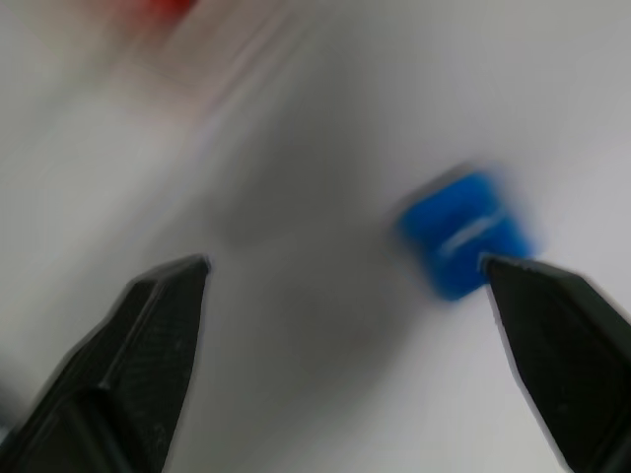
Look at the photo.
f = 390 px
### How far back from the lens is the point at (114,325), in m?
Approx. 0.064m

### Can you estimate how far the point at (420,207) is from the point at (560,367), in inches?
Approx. 2.6in

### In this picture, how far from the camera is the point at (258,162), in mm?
Approx. 136mm

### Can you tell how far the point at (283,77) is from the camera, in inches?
Approx. 5.4in

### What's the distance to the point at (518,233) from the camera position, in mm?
Approx. 125mm

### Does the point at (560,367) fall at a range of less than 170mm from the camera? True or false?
True

